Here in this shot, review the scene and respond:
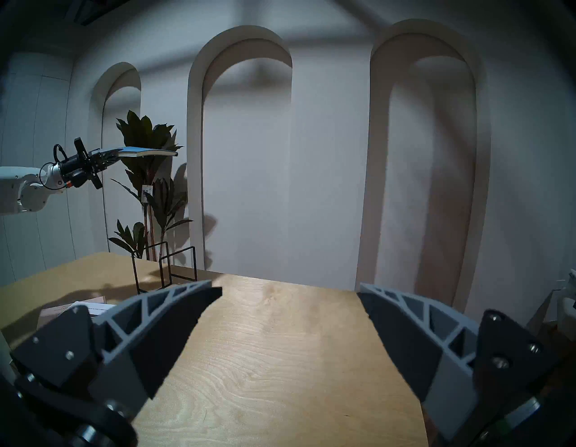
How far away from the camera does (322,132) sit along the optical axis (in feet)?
4.467

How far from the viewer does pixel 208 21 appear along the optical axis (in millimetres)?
1388

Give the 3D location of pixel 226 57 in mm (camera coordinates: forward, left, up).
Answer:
(1595, 465, 1341)

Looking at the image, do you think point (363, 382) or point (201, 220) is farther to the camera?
point (201, 220)

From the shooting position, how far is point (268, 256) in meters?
1.792

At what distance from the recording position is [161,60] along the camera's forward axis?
1.524 meters

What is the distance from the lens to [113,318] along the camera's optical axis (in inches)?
2.64

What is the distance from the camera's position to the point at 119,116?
1.919m

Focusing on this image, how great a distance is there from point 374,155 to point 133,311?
1.648m

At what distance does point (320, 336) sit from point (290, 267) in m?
1.122

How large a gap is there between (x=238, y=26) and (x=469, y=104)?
1.720m

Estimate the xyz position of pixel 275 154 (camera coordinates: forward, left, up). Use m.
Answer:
(1.635, 0.067, 0.524)

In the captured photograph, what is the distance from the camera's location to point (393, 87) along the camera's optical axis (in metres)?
1.374

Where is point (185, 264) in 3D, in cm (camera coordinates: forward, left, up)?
(176.5, 82.3, -32.9)

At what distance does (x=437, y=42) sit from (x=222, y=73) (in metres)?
1.646

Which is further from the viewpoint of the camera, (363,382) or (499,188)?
(499,188)

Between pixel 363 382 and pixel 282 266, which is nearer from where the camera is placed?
pixel 363 382

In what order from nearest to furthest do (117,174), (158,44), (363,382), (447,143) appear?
(363,382) → (447,143) → (158,44) → (117,174)

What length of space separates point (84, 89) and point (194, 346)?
285.2 centimetres

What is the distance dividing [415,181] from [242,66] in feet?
5.107

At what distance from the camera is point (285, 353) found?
1.345 feet

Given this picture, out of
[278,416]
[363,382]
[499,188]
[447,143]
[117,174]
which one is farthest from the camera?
[117,174]

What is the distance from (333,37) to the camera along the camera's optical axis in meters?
1.234
